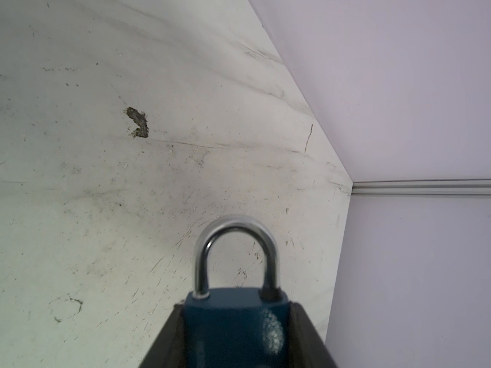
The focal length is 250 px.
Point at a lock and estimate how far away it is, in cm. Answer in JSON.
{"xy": [236, 320], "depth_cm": 8.3}
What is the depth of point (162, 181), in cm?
27.6
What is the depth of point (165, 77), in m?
0.282
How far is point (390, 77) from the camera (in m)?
0.443
